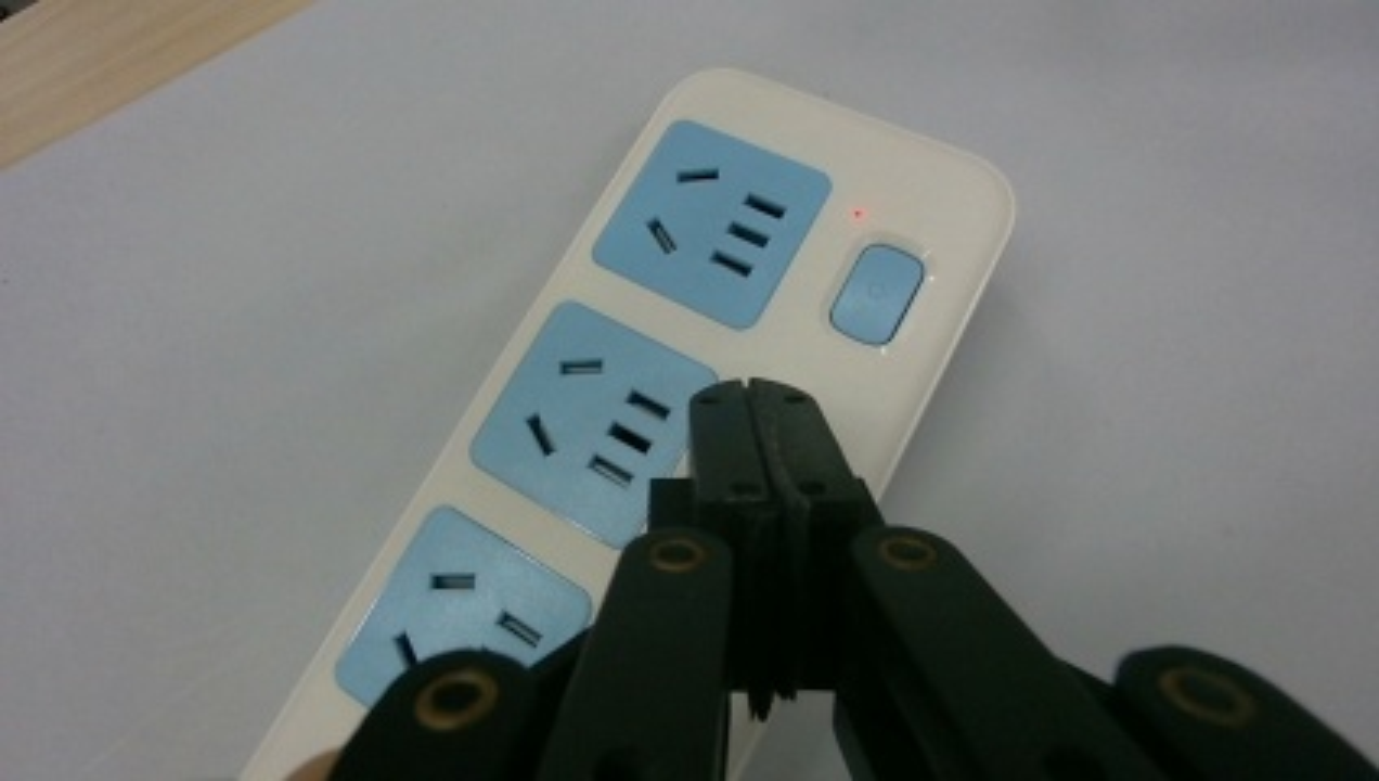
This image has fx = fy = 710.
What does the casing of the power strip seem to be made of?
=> The casing seems to be made of hard plastic.
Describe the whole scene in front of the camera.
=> A white power strip with blue socket panels and a blue switch lies at an angle on a pale grey surface, with a small red light glowing near the switch. A black gripper with its jaws closed reaches in from the bottom and covers part of the strip. A strip of light wood-coloured material shows in the top left corner.
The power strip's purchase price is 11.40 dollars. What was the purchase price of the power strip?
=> The purchase price of the power strip was 11.40 dollars.
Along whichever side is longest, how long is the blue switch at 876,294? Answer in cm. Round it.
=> 2 cm
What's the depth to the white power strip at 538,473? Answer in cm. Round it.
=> 12 cm
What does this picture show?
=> It shows a black gripper held over a white and blue power strip on a pale surface.
